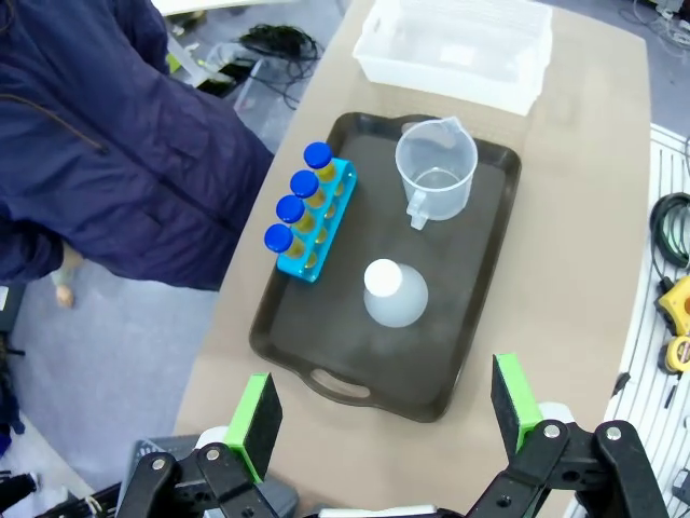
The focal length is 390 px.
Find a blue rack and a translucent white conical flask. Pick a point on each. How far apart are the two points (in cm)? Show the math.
Blue rack: pixel (293, 267), depth ≈ 50.8 cm
Translucent white conical flask: pixel (396, 291), depth ≈ 39.5 cm
Gap in the image plane ≈ 12.2 cm
Depth gap = 50.8 - 39.5 = 11.3 cm
Total distance = sqrt(gap in the image plane^2 + depth gap^2) = sqrt(12.2^2 + 11.3^2) = 16.6 cm
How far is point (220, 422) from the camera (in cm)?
54.5
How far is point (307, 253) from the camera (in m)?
0.51
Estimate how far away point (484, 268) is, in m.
0.50
